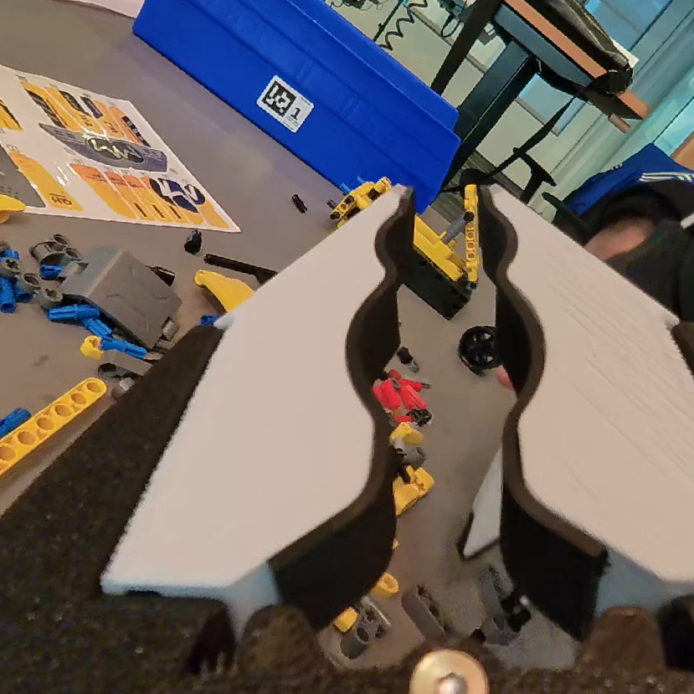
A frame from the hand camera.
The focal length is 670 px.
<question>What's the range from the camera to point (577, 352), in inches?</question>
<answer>3.4 in</answer>
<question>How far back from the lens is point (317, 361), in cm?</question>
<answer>9.1 cm</answer>
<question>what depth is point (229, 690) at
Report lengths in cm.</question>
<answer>5.8 cm</answer>
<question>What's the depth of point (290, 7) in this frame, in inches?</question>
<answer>20.4 in</answer>
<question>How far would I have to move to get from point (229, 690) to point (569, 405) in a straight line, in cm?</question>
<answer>4.6 cm</answer>
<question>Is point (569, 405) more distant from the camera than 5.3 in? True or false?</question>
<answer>false</answer>
